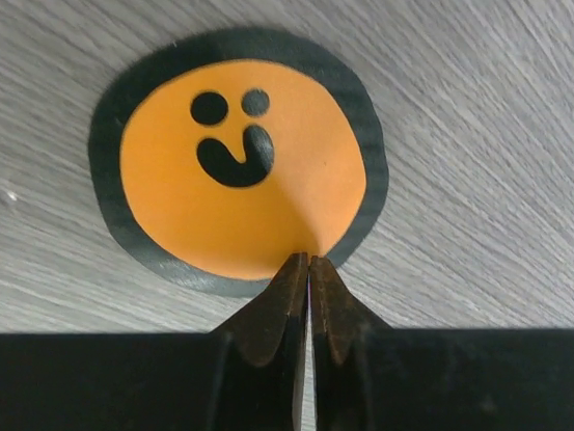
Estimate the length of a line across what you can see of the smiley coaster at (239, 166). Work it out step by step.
Actual size ≈ 8.2 cm
Edge pixels: (101, 210), (374, 111)
Size in pixels = √((374 - 101)² + (210 - 111)²) = 290 px
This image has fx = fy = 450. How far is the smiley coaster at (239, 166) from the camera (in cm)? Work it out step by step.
Distance from the camera = focal length · actual size / size in pixels = 450 · 8.2 / 290 = 12.7 cm
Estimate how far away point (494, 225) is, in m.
0.180
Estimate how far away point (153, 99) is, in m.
0.111
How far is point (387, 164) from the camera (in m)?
0.148
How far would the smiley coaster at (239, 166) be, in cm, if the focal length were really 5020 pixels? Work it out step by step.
Distance from the camera = focal length · actual size / size in pixels = 5020 · 8.2 / 290 = 141.9 cm
